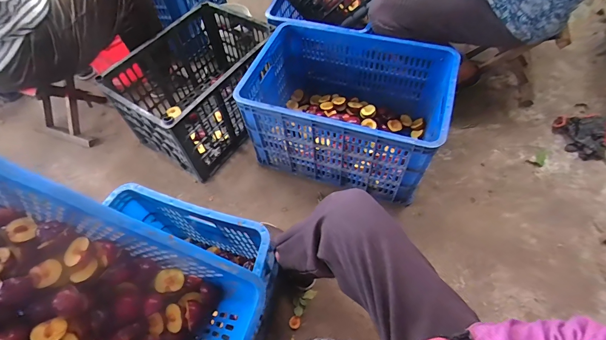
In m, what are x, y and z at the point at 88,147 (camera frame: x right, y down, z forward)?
(-0.785, -0.083, 1.131)

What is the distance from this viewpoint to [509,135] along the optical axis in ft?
3.392

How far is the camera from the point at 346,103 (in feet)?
3.554

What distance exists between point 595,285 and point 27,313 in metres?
1.212

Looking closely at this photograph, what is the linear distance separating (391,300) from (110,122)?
1.273 m

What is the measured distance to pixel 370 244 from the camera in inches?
17.07

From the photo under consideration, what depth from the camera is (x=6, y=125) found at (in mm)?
1225

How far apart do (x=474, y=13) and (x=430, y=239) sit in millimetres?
696

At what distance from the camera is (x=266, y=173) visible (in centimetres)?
108.7

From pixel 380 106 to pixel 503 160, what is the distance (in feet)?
1.433

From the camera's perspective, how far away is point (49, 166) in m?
1.135

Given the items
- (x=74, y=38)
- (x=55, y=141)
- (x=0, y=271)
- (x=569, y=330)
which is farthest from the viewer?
(x=55, y=141)

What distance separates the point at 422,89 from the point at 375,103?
6.75 inches

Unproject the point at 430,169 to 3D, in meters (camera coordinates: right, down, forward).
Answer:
(0.402, -0.002, 0.977)

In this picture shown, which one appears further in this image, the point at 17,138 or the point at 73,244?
the point at 17,138

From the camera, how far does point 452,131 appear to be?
1.054 metres

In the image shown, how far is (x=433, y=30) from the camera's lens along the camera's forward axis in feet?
3.807

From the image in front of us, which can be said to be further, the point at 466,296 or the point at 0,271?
the point at 466,296

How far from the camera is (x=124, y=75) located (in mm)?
981

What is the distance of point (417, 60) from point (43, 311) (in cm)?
102.5

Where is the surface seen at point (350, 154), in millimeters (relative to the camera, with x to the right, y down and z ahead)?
(132, -42, 850)

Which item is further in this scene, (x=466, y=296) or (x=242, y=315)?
(x=466, y=296)

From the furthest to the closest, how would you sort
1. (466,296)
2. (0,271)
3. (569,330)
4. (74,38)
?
(74,38)
(466,296)
(0,271)
(569,330)
